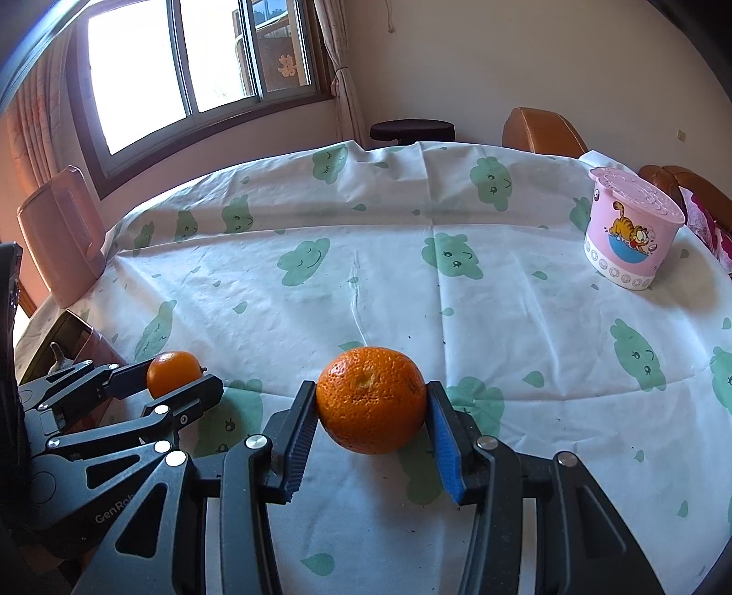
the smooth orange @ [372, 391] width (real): 0.04 meters
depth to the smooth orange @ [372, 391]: 0.10 meters
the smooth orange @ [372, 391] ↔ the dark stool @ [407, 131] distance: 1.87 meters
